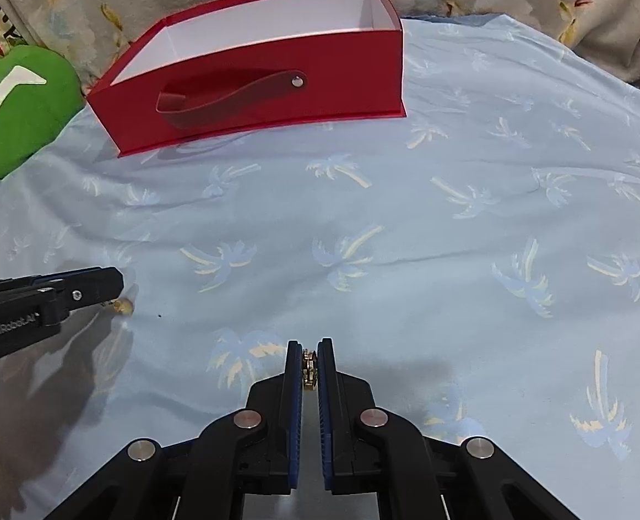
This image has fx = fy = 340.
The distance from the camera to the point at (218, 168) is 0.279 metres.
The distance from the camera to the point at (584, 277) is 0.162 metres.
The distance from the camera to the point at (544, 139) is 0.265 metres.
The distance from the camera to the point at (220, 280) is 0.194 metres.
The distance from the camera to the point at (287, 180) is 0.252 metres.
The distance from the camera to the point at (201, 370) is 0.156 metres.
